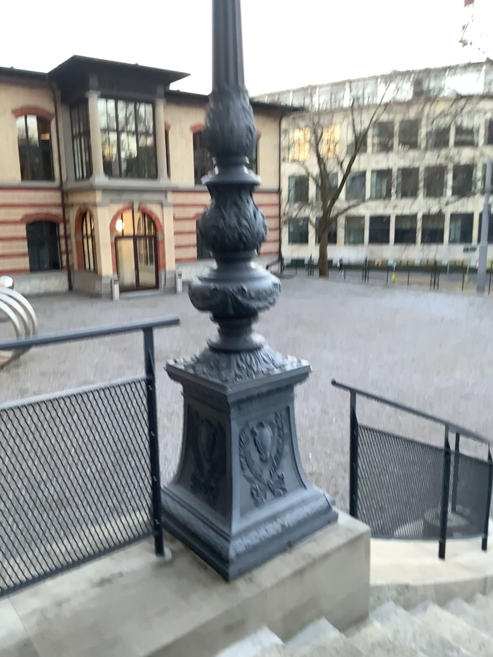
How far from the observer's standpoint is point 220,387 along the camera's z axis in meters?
2.13

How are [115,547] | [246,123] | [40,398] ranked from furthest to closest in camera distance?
[115,547], [246,123], [40,398]

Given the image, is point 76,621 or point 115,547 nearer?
point 76,621

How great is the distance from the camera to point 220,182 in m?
2.12

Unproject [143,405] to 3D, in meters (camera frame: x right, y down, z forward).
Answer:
(-0.40, 0.30, 2.15)

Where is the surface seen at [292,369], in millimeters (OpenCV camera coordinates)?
(195, 174, 2290)

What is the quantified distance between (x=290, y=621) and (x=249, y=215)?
5.46ft

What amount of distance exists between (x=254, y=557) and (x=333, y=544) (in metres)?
0.36

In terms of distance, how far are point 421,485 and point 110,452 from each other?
7.05 ft

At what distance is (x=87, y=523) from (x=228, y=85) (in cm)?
177

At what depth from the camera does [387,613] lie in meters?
2.70

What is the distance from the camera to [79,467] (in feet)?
6.63

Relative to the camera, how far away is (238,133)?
6.88ft

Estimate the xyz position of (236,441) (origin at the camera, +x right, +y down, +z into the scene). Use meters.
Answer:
(-0.04, 0.47, 2.24)

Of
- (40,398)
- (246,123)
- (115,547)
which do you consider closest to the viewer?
(40,398)

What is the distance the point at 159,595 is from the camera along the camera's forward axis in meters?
2.07

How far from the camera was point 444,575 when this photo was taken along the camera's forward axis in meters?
3.39

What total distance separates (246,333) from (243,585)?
988 mm

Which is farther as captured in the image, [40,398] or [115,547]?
[115,547]

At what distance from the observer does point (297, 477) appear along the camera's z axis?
248 centimetres

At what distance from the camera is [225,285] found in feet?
7.05

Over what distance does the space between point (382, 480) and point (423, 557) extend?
2.57 feet
